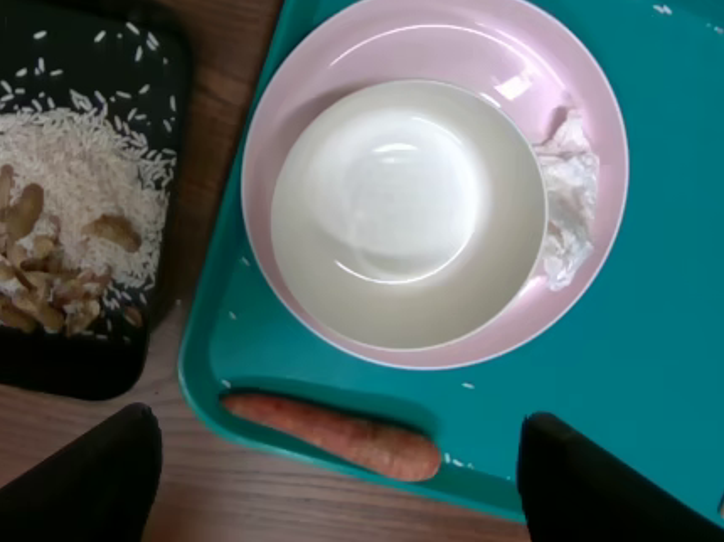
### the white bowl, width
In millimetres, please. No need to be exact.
roughly 125 millimeters

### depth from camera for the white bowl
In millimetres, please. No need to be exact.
roughly 281 millimeters

